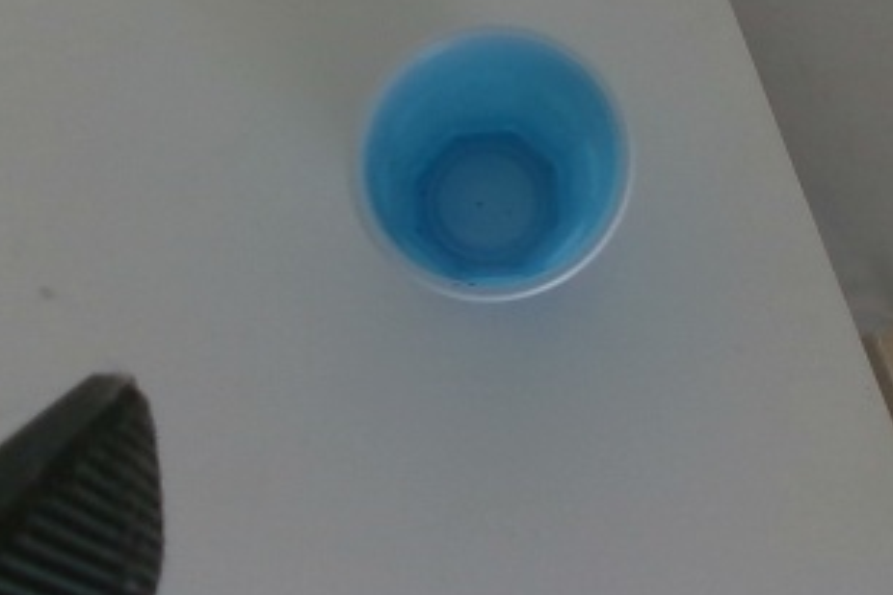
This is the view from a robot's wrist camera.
Q: How wide is the smooth blue plastic cup near [492, 148] from the gripper's point of view? Answer in cm. Answer in JSON.
A: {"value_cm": 7.1}
